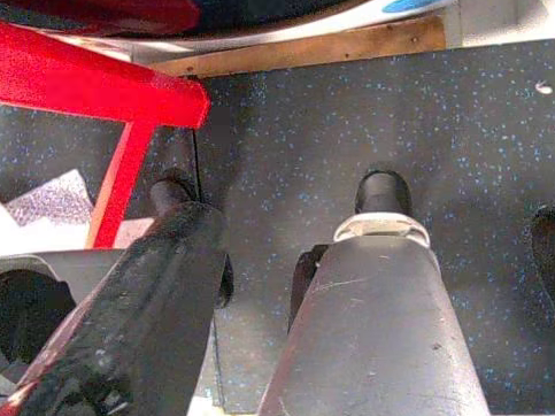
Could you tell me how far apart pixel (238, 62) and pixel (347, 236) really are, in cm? approx 47.4 centimetres
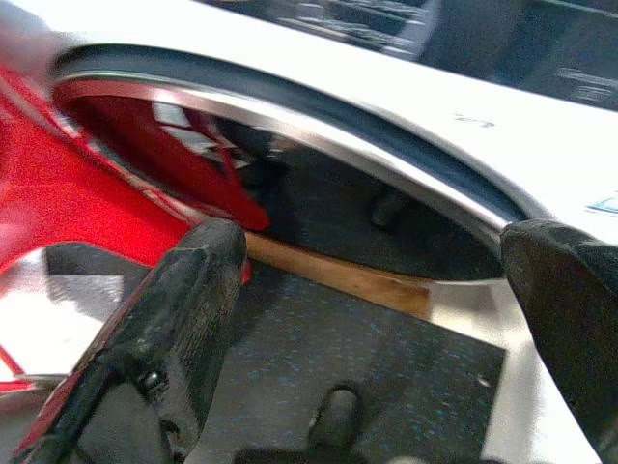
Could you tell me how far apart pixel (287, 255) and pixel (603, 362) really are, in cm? approx 69.5 centimetres
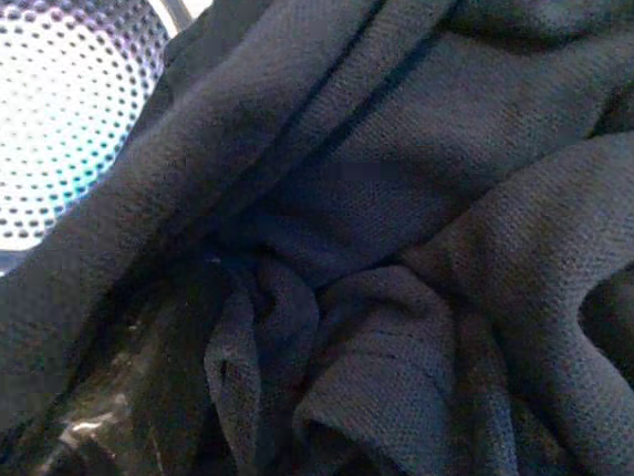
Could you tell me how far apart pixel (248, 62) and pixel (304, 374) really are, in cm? approx 5.9 centimetres
